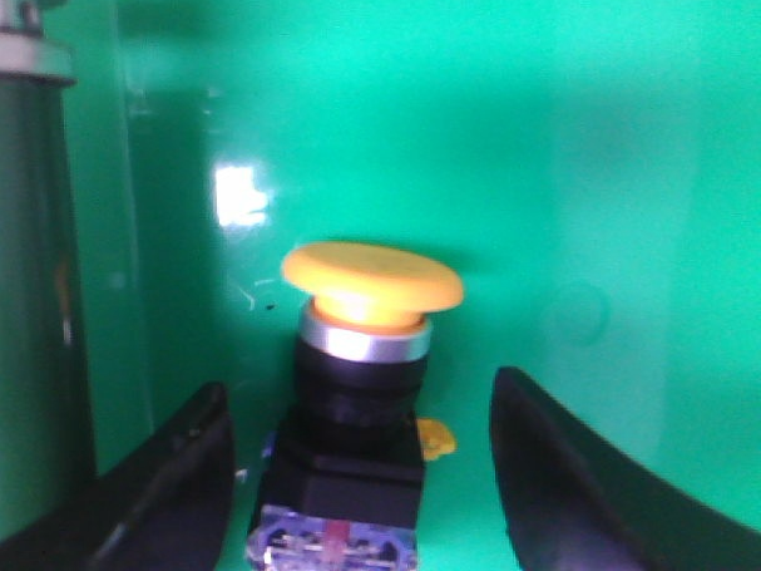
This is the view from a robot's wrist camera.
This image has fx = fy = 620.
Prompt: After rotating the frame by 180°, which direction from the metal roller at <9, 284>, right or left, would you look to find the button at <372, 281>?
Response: left

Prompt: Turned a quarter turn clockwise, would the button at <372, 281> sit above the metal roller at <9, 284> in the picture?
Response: no

